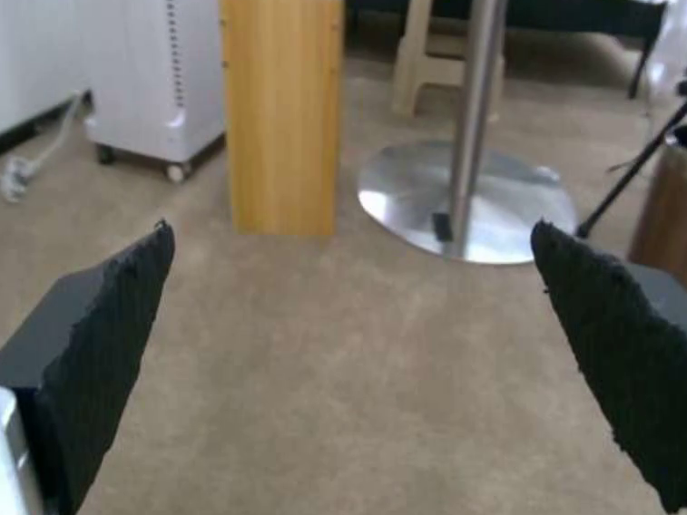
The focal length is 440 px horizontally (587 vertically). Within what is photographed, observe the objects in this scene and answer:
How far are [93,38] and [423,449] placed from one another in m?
1.07

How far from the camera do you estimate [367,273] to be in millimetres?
929

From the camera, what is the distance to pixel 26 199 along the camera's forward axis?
3.525ft

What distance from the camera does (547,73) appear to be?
2075mm

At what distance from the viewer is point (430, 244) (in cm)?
99.8

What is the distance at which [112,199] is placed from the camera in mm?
1095

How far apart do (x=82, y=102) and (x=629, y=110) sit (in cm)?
207.6

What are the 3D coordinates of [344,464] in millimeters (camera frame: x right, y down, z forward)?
(0, 215, 618)

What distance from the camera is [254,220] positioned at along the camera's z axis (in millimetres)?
999

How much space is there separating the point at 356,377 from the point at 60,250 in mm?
689

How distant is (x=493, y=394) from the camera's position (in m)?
0.72

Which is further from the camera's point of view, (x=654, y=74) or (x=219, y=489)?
(x=654, y=74)

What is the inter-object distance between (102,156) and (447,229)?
97.7 centimetres

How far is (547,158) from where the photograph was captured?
140.3cm

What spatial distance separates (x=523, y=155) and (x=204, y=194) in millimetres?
971

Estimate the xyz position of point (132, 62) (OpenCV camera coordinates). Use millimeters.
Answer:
(-526, -367, 1059)

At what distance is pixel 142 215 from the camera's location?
3.427ft

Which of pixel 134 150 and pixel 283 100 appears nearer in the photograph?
pixel 283 100

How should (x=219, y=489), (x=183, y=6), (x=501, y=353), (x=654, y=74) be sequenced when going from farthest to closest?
(x=654, y=74)
(x=183, y=6)
(x=501, y=353)
(x=219, y=489)

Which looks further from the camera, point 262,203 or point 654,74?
point 654,74

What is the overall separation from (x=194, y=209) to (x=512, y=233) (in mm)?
760

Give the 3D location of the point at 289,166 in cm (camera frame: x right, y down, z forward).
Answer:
(-11.7, -14.9, 94.2)

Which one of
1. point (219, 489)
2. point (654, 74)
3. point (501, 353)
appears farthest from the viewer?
point (654, 74)
